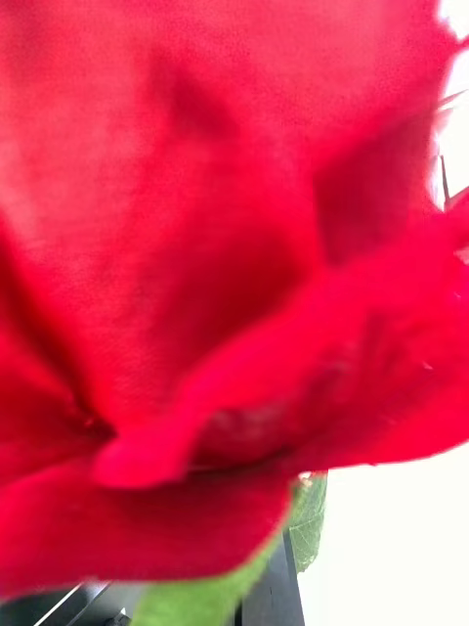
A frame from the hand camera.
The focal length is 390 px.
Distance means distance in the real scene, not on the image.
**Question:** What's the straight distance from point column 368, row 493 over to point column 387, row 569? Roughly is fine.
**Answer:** Around 95 millimeters

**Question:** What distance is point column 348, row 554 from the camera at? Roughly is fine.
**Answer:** Around 429 millimeters

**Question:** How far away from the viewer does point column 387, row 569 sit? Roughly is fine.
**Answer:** Around 401 millimeters

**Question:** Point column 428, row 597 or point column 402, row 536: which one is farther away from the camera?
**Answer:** Point column 402, row 536

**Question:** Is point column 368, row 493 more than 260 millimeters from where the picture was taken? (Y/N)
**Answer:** Y

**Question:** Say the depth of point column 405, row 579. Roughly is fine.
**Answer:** Around 387 millimeters

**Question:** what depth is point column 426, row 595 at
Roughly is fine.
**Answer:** Around 370 millimeters

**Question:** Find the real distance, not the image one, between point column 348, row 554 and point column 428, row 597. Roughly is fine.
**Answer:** Around 84 millimeters

